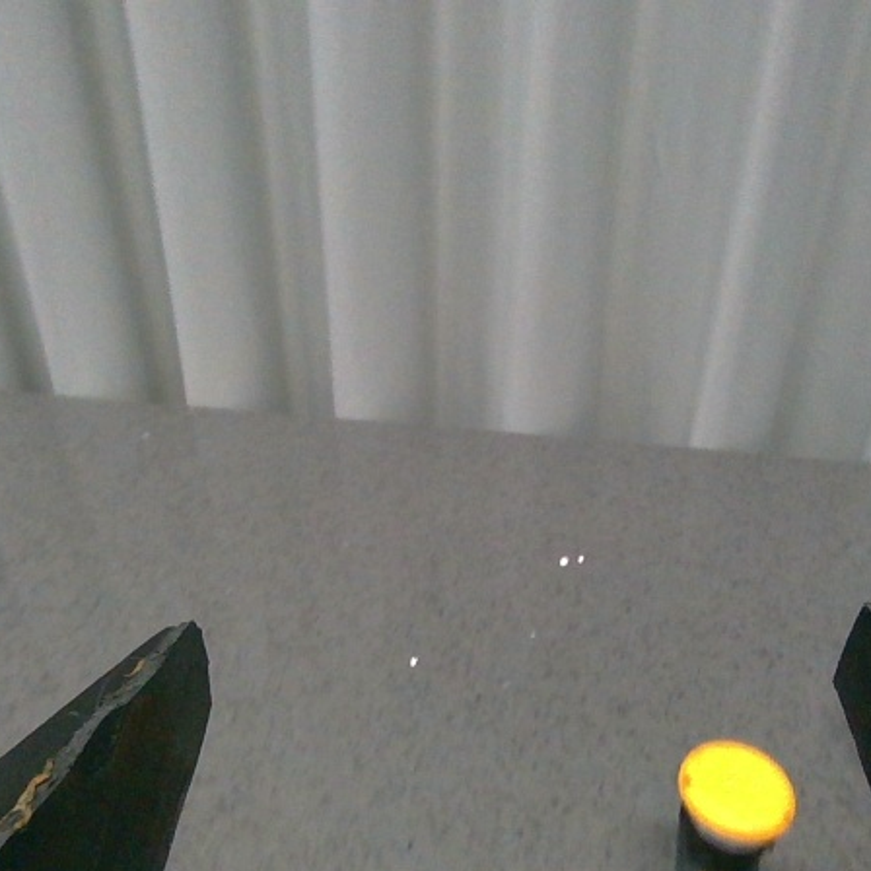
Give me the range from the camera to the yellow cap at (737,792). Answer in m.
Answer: 0.263 m
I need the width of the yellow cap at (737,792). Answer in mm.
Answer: 38 mm
